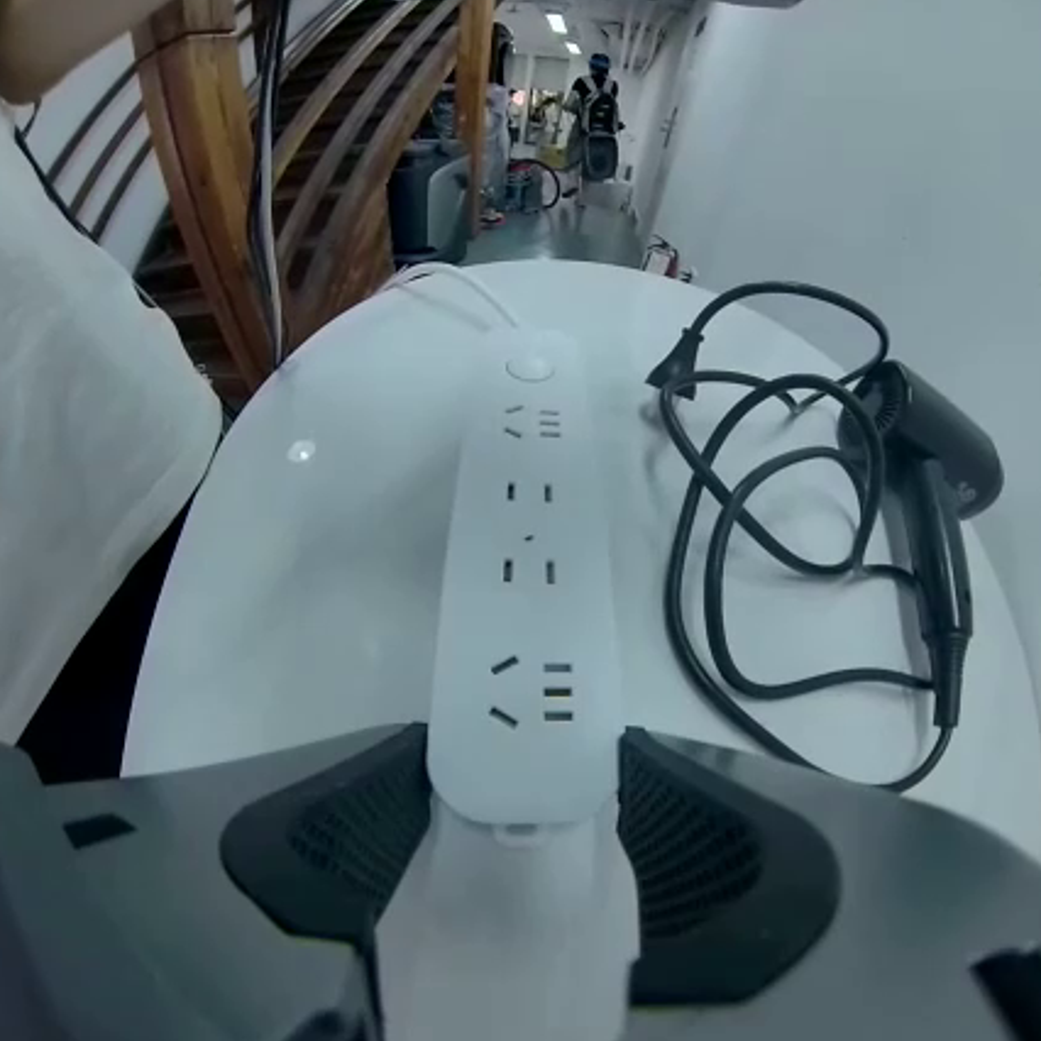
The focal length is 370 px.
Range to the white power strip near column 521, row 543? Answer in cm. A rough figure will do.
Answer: 11 cm
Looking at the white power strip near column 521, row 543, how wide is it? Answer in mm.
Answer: 47 mm
